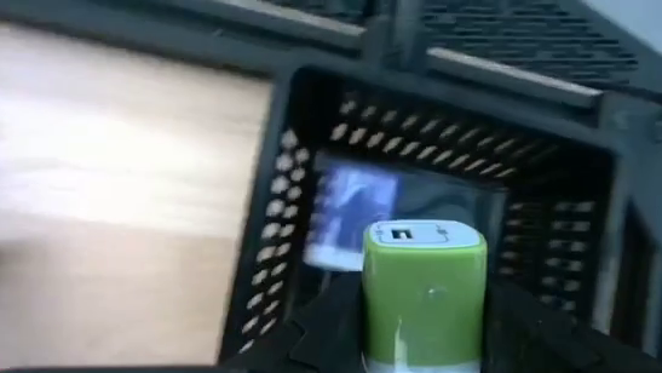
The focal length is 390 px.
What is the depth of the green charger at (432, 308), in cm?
9.1
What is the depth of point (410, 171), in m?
0.164
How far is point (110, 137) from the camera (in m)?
0.143
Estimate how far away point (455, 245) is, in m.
0.088
